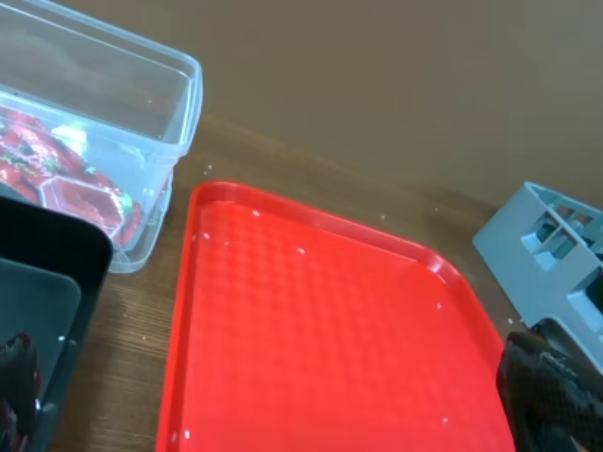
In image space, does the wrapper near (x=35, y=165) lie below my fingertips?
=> No.
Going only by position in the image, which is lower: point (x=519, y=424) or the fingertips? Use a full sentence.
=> In the image, point (x=519, y=424) appears lower than the fingertips.
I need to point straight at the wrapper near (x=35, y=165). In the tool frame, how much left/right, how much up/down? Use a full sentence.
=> In the end effector's frame, pointing the fingers straight at the wrapper near (x=35, y=165) calls for a shift of 160 millimeters to the left and 54 millimeters down.
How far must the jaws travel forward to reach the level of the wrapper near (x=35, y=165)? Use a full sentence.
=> Ignoring sideways offset, the wrapper near (x=35, y=165) is ahead of the fingertips along the approach axis by 224 millimeters.
